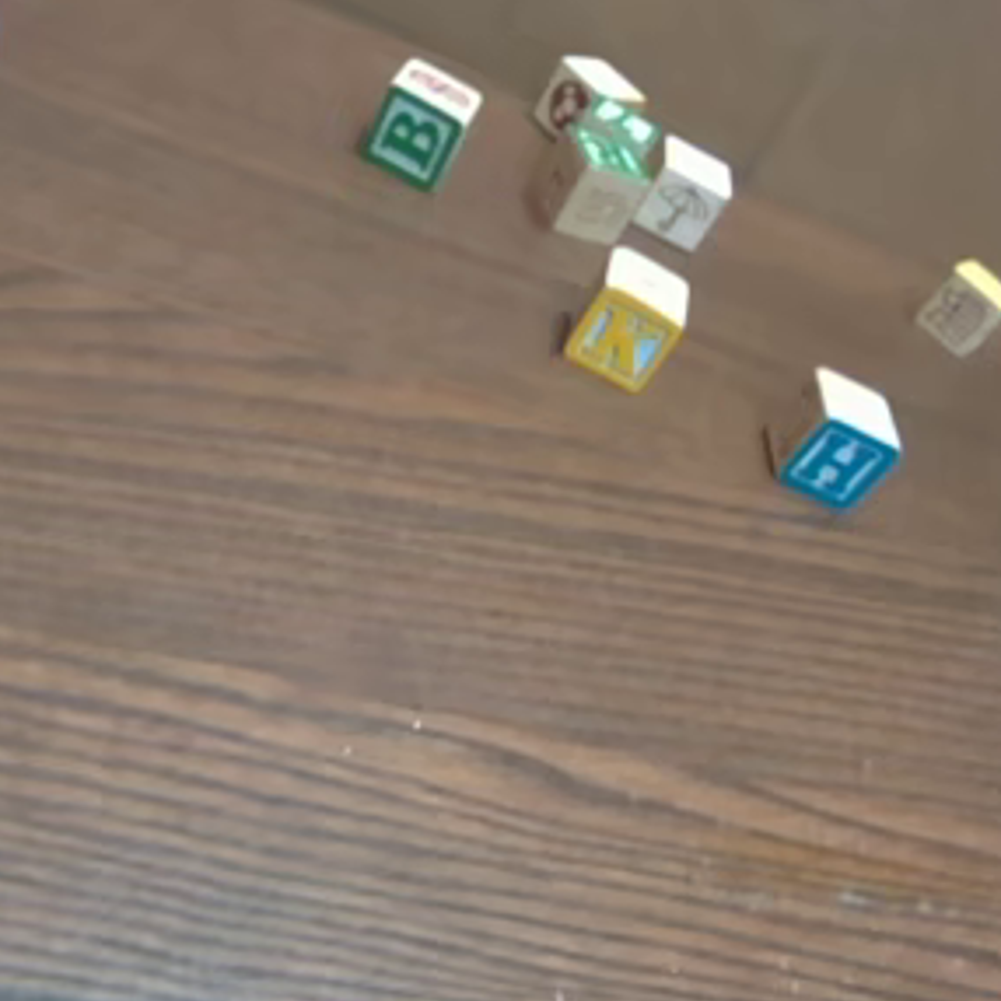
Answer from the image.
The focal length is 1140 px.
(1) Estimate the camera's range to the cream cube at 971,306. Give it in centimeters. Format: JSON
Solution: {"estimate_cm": 53.2}
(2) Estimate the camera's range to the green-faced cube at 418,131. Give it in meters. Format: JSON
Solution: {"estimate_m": 0.405}
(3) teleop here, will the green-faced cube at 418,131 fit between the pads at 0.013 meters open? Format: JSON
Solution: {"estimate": false}
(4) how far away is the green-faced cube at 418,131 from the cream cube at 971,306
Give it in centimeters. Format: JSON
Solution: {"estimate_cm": 28.8}
